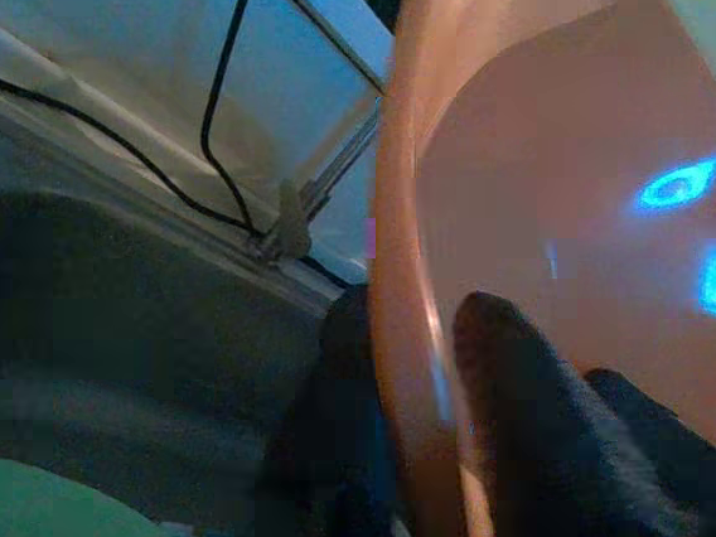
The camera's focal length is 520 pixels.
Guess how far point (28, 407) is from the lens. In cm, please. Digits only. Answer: 38.3
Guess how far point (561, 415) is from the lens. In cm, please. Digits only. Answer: 6.2
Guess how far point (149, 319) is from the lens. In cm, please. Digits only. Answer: 42.3
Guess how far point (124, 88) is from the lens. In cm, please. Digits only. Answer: 42.1
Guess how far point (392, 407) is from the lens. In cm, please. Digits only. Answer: 6.2
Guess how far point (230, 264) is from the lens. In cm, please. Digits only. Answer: 44.2
